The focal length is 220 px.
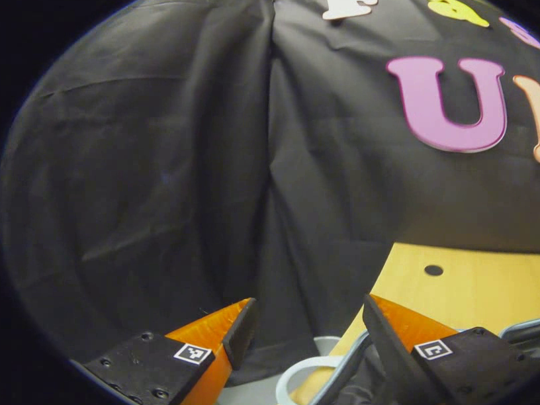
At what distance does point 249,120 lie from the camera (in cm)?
59.7

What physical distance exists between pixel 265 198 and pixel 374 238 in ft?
1.224

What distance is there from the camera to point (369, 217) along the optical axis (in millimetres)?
551

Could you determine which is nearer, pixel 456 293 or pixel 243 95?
pixel 456 293

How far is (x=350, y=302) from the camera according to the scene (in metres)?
0.704

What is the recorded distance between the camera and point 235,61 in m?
0.512

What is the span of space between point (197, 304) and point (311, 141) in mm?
629

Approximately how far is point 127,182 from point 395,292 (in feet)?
2.234

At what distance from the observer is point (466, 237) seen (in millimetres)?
378

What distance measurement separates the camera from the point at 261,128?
614 mm

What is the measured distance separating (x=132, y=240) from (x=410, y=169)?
712 mm

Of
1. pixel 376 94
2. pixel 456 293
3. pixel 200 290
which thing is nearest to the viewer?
pixel 456 293

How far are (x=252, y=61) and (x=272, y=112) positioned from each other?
212 mm

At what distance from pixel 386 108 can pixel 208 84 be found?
0.494 metres

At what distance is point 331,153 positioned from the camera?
0.548m

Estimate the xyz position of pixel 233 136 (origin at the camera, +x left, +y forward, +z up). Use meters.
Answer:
(0.115, 0.601, 0.221)

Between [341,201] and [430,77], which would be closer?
[430,77]

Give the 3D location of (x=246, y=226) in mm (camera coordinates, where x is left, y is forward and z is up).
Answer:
(75, 654, -84)

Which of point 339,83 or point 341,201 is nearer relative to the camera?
point 339,83

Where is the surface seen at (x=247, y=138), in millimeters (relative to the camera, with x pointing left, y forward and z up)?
(73, 618, 219)

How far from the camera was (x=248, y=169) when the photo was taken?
64.0 cm

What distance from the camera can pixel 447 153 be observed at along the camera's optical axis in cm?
35.3

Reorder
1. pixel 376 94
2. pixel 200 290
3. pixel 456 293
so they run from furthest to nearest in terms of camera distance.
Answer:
pixel 200 290, pixel 376 94, pixel 456 293
